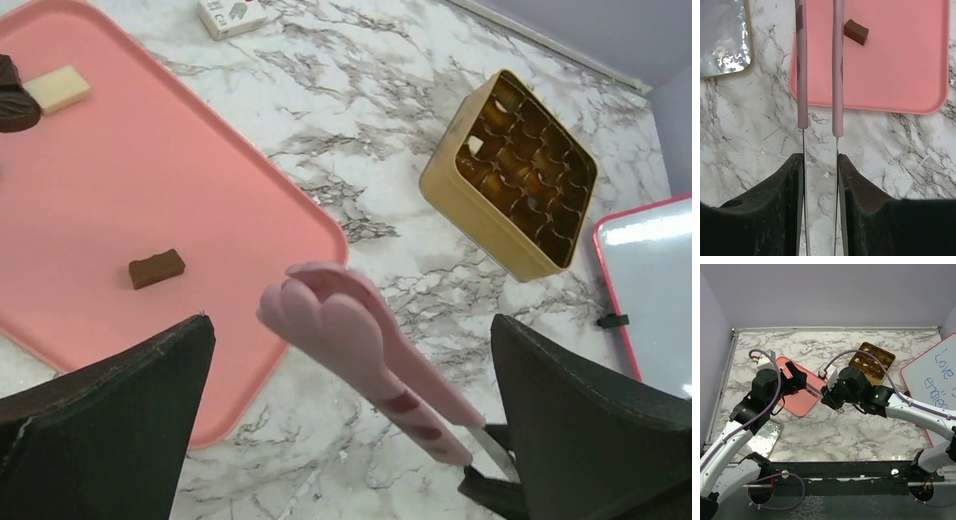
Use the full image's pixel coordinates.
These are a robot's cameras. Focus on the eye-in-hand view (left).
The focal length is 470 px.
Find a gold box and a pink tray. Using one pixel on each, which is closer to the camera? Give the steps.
Gold box: at (516, 179), depth ≈ 53.0 cm
Pink tray: at (159, 163), depth ≈ 36.5 cm
Compare the depths: 36.5 < 53.0
Answer: pink tray
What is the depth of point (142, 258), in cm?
34.3
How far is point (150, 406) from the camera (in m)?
0.105
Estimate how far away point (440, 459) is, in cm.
21.4
